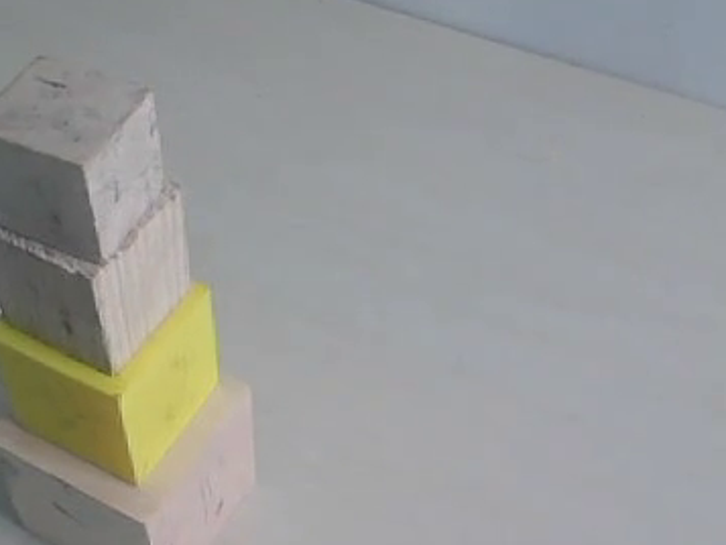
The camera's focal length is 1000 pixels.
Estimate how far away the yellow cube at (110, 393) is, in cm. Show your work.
True size ≈ 8.0 cm
Opposite edges: (15, 410), (215, 375)
Size in the image = √((215 − 15)² + (410 − 375)²) = 203 px
Distance from the camera = focal length × true size / size in the image = 1000 × 8.0 / 203 = 39.4 cm
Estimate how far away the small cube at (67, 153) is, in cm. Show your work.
True size ≈ 5.5 cm
Opposite edges: (33, 239), (100, 73)
Size in the image = √((100 − 33)² + (239 − 73)²) = 179 px
Distance from the camera = focal length × true size / size in the image = 1000 × 5.5 / 179 = 30.7 cm
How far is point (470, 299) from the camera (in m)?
0.556
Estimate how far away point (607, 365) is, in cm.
52.8
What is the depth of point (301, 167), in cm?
62.2
